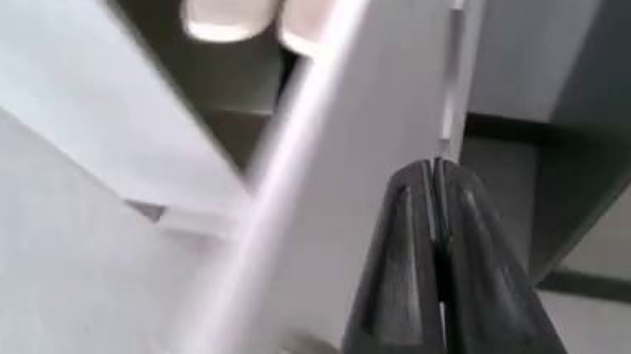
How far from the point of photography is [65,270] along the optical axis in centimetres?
108.9

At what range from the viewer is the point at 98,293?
1.05 m

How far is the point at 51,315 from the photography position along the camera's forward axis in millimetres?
1058

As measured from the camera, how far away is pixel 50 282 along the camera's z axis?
1086 millimetres

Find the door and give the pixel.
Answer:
(348, 127)

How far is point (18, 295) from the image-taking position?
109.0 cm

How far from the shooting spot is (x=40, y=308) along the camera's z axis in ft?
3.51

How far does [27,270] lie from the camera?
110.7 cm

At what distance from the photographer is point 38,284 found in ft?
3.58
